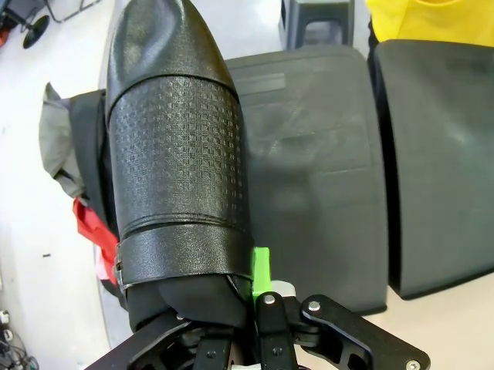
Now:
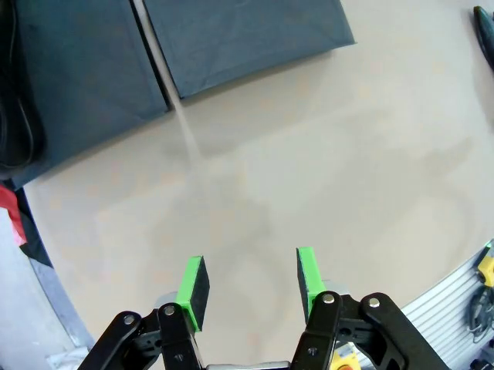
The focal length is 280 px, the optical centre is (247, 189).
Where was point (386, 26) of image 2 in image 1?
out of view
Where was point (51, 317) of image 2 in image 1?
[100, 334]
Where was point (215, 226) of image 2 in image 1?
out of view
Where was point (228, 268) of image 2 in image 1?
out of view
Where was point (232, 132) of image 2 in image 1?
[412, 312]
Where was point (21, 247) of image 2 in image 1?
[102, 279]
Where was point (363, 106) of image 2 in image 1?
out of view
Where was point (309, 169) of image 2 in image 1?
[453, 349]
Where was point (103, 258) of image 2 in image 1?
out of view
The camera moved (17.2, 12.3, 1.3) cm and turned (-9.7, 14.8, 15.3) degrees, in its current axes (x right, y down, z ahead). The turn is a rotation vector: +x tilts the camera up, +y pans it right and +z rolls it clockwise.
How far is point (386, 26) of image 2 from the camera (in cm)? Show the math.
Same point in image 1: out of view, so can't triangulate
Depth by eye ≈ 35.3 cm
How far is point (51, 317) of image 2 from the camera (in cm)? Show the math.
Same point in image 1: (100, 334)
Lens distortion: too large to triangulate
Depth by eye ≈ 118.2 cm
